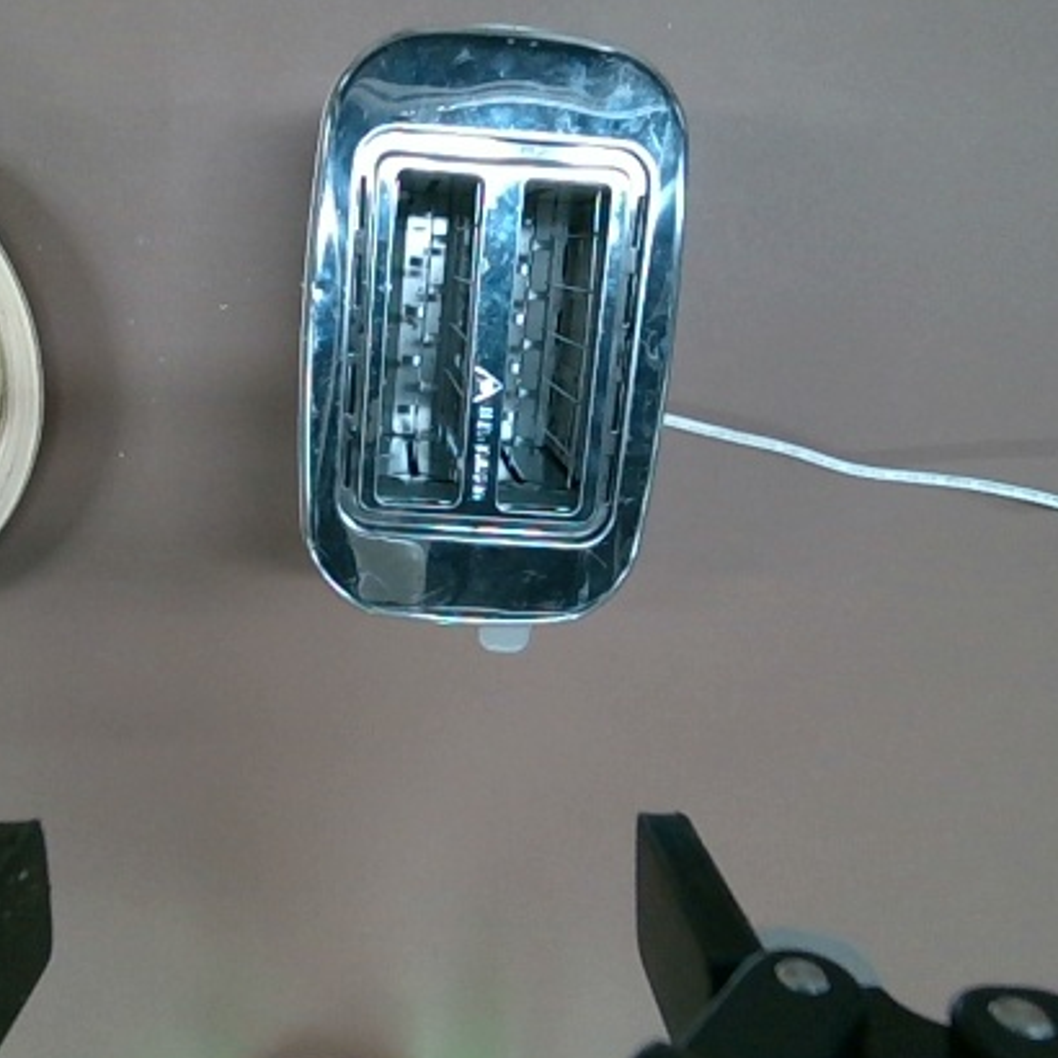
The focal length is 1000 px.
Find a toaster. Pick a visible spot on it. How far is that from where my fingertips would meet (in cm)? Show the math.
Where the fingertips would meet: pixel (342, 834), depth ~ 16.4 cm
Toaster: pixel (496, 197), depth ~ 40.6 cm
Forward = object depth - fingertip depth = 40.6 - 16.4 = 24.2 cm
Right of the fingertips ~ 4.7 cm
Down from the fingertips ~ -17.1 cm
Straight-line distance = sqrt(forward**2 + right**2 + down**2) = sqrt(24.2**2 + 4.7**2 + (-17.1)**2) = 30.0 cm
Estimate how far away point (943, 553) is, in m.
0.626
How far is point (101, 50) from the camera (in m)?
0.557
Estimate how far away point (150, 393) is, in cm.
60.0
